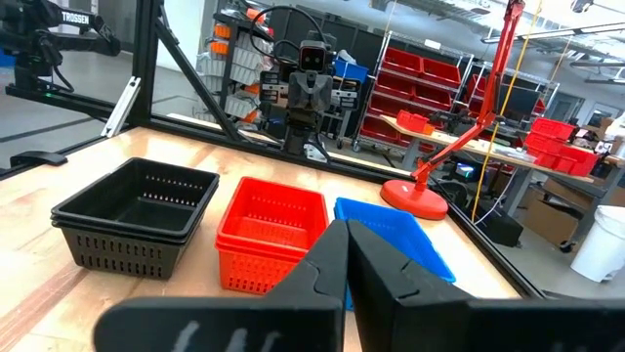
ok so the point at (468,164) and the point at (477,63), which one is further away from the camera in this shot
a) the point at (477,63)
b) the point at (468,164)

a

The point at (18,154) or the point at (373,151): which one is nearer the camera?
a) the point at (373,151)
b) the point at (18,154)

b

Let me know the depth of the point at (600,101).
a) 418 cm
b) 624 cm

a

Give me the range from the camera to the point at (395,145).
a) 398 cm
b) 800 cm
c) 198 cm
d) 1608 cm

a

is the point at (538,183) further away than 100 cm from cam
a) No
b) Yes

b

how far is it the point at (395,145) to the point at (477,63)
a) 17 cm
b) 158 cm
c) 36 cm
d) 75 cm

b

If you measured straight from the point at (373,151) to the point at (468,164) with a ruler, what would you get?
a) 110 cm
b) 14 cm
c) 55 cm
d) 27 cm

a

